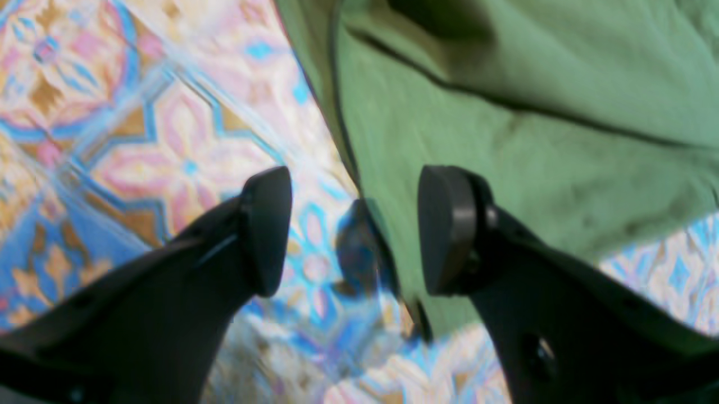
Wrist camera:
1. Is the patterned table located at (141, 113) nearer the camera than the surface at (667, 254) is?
yes
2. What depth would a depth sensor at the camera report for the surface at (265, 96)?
172 mm
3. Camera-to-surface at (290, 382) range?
173 mm
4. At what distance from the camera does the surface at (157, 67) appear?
157 mm
